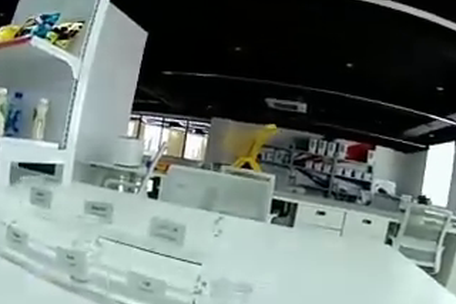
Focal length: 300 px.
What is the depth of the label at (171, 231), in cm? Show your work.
Real size ≈ 4.7 cm
Opposite edges: (150, 226), (185, 235)
Size in pixels = √((185 - 150)² + (235 - 226)²) = 36 px
Depth = focal length × real size / size in pixels = 300 × 4.7 / 36 = 39.2 cm
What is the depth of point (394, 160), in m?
5.444
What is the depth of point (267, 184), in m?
1.176
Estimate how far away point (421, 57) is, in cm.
278.5
